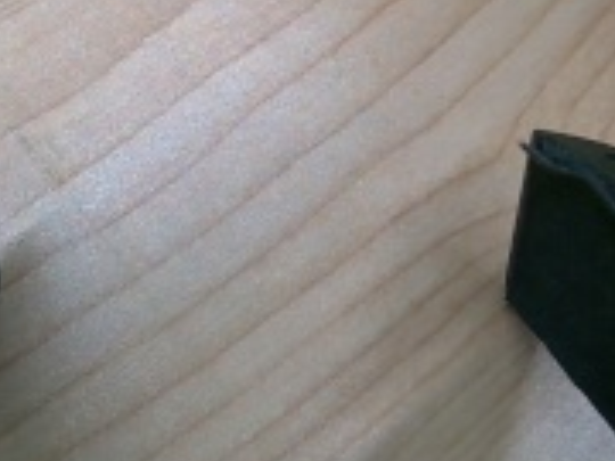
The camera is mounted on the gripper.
Estimate the camera's range to the surface at x=411, y=63. Tell me briefly. -> Approximately 0.122m.
Please verify whether the lens is less than 0.1m from the surface at x=582, y=302. Answer yes or no. -> yes
What's the spatial distance between the surface at x=234, y=322 and the surface at x=582, y=302? Answer in a sentence. -> My estimate is 0.043m.
Is the surface at x=524, y=343 nearer than 0.17m to the camera or not? Answer yes or no. -> yes
Say the depth of the surface at x=541, y=206. Tell me briefly. -> Estimated at 0.090m.
So is the surface at x=234, y=322 further from the camera than 0.22m, would you say? Answer yes or no. -> no
depth from camera for the surface at x=216, y=452
Tell me briefly. -> Looks like 0.094m.
